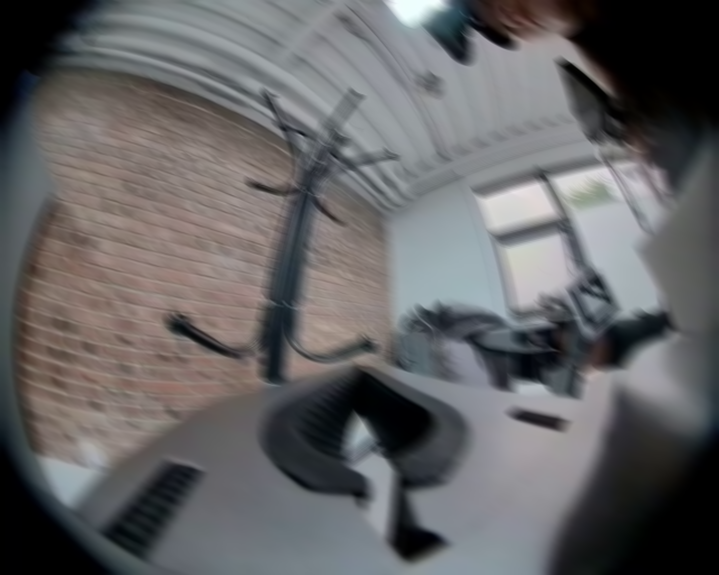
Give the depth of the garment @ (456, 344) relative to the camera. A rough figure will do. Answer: approximately 20 cm
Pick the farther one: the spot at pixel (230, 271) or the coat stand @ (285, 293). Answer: the spot at pixel (230, 271)
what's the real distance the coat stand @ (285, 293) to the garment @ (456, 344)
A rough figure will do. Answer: approximately 25 cm
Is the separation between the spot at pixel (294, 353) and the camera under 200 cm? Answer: yes
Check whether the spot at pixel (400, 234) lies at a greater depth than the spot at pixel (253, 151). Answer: yes
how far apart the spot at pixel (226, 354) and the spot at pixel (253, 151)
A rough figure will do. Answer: approximately 136 cm
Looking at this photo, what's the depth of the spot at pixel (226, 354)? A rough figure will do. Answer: approximately 16 cm
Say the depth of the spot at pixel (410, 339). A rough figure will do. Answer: approximately 151 cm
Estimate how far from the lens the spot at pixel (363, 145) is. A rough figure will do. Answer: approximately 121 cm
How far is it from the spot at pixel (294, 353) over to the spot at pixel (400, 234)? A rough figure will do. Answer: approximately 179 cm
